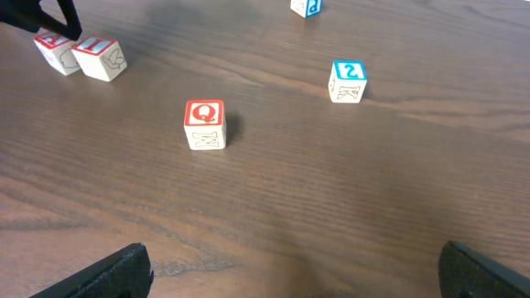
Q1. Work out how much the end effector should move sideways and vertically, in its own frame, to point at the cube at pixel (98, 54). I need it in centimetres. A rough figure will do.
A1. 18 cm to the left, then 4 cm up.

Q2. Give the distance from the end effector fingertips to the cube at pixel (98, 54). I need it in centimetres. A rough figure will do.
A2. 29 cm.

